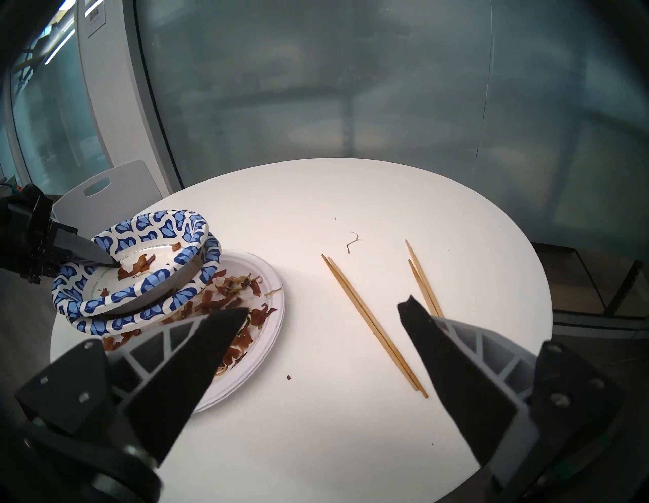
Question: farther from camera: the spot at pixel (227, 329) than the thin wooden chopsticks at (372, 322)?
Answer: no

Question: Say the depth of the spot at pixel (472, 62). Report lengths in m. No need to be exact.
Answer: It's about 0.58 meters away.

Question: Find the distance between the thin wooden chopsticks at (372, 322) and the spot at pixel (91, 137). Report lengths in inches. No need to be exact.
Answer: Somewhere around 94 inches.

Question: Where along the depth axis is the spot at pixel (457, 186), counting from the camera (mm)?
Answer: It's 580 millimeters away.

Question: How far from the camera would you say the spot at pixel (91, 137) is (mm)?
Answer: The camera is 1545 millimeters from the spot at pixel (91, 137).

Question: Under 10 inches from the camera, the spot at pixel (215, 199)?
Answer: no

